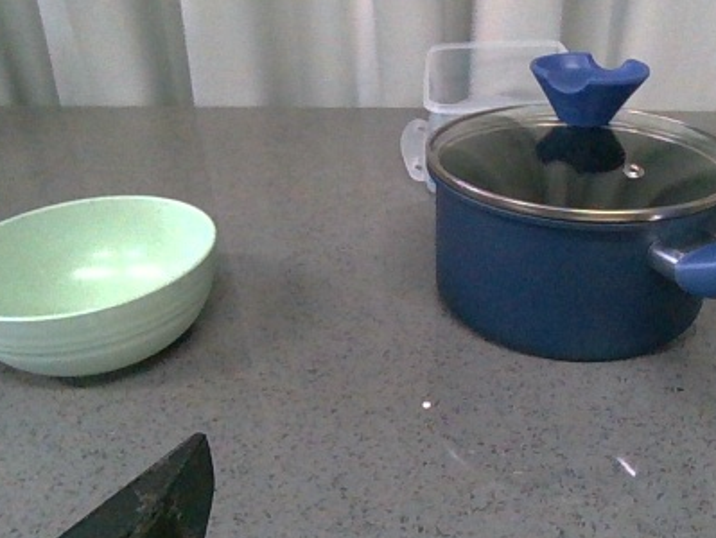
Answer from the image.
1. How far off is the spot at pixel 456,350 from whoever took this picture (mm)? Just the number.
383
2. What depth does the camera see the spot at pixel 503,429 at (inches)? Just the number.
12.8
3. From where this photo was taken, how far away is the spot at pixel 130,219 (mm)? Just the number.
445
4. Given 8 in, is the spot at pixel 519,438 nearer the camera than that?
no
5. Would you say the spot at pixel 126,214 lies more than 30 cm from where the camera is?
yes
